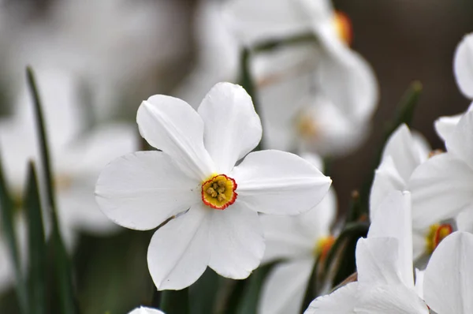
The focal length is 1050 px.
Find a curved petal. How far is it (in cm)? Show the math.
Pixel: (144, 190)
Opposite edges: (95, 192), (199, 188)
Size in the image = sqrt((199 - 95)**2 + (192 - 188)**2) = 104 px
Real size ~ 2.8 cm
Depth = focal length * real size / size in the image = 1050 * 2.8 / 104 = 28.3 cm
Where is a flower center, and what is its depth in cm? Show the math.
Pixel: (219, 192)
Opposite edges: (202, 199), (236, 184)
Size in the image = sqrt((236 - 202)**2 + (199 - 184)**2) = 37 px
Real size ~ 1.0 cm
Depth = focal length * real size / size in the image = 1050 * 1.0 / 37 = 28.4 cm
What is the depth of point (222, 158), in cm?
29.0
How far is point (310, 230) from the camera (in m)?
0.378
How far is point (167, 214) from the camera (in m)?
0.286
